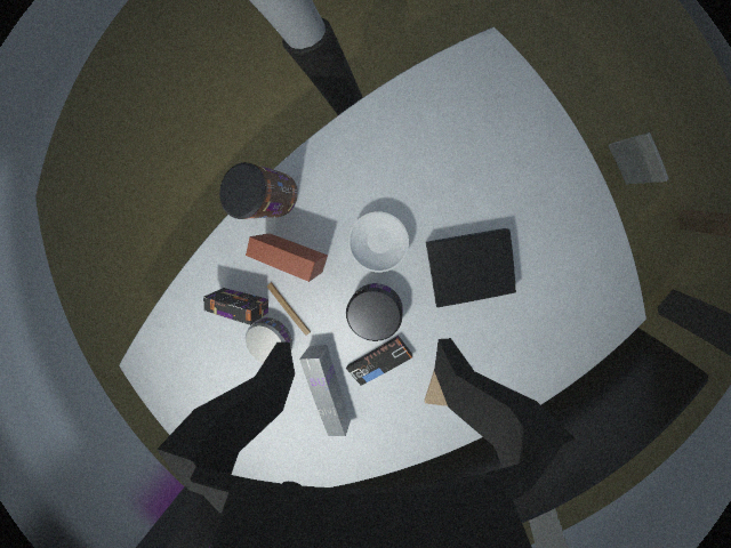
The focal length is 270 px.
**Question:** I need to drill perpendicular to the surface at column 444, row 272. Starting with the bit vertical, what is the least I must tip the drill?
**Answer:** 0°

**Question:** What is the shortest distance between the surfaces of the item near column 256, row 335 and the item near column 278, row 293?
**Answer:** 21 millimeters

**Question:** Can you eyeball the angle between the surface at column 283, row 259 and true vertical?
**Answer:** 90°

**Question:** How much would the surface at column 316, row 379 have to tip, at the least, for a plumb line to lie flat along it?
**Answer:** 90°

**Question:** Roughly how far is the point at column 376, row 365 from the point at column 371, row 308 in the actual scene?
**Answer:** 112 millimeters

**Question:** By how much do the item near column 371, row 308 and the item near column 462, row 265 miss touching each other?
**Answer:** 51 millimeters

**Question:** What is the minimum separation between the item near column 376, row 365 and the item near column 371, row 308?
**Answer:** 15 millimeters

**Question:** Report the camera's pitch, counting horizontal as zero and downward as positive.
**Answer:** 75°

